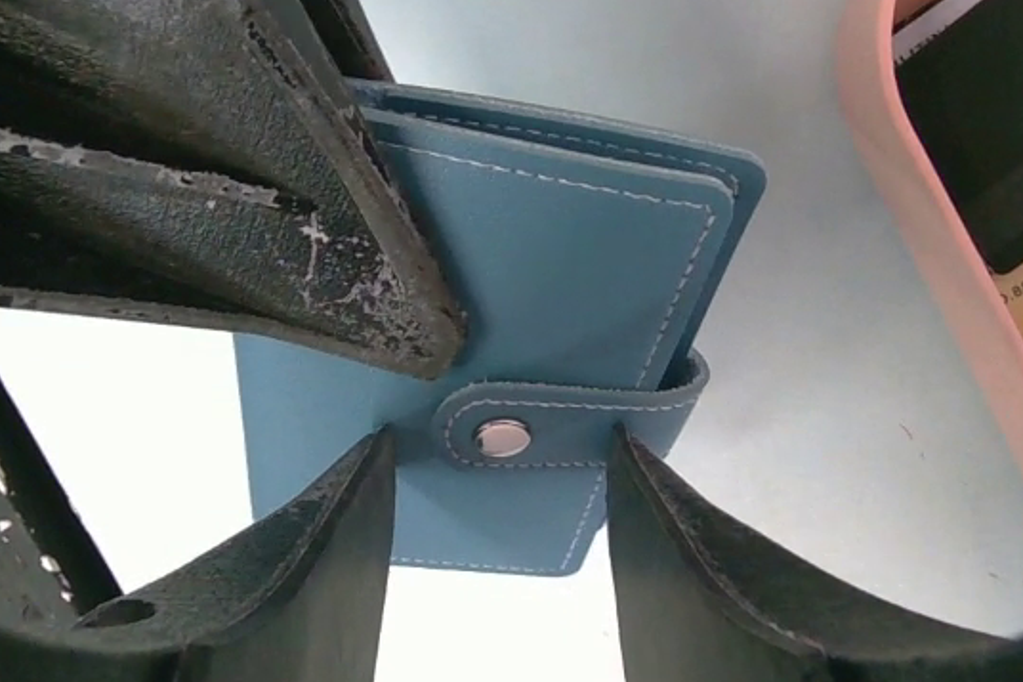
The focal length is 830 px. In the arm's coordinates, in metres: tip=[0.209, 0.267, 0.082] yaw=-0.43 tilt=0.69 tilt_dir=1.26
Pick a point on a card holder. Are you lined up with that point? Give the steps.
Card holder: pixel (583, 213)
Spot straight below the gripper: (500, 450)
Gap right in the image ~ 0.014 m
Gap up in the image ~ 0.043 m
Image right, in the arm's axes = (cos(yaw), sin(yaw)) = (cos(-0.43), sin(-0.43)) = (0.909, -0.417)
Image up, in the arm's axes = (-sin(yaw), cos(yaw)) = (0.417, 0.909)
Move = gap right * image right + gap up * image up = 0.014 * (0.909, -0.417) + 0.043 * (0.417, 0.909) = (0.031, 0.033) m
Target = tip + move = (0.209, 0.267) + (0.031, 0.033) = (0.240, 0.300) m
Distance to move = sqrt(0.031**2 + 0.033**2) = 0.045 m
Lined up (within 0.02 m)? 0.045 >= 0.02, so no
